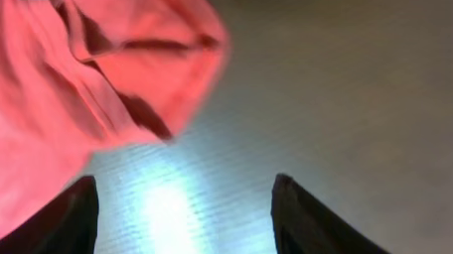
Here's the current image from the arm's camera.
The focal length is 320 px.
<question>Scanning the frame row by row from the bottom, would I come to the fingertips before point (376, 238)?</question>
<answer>No.</answer>
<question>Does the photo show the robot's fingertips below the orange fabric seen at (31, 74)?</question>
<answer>Yes.</answer>
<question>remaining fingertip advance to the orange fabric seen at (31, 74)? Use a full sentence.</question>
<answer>Along the tool axis, the orange fabric seen at (31, 74) sits beyond the tool tip by 114 mm.</answer>
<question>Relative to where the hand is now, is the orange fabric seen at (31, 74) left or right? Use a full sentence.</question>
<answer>To center on the orange fabric seen at (31, 74), the arm must translate left.</answer>
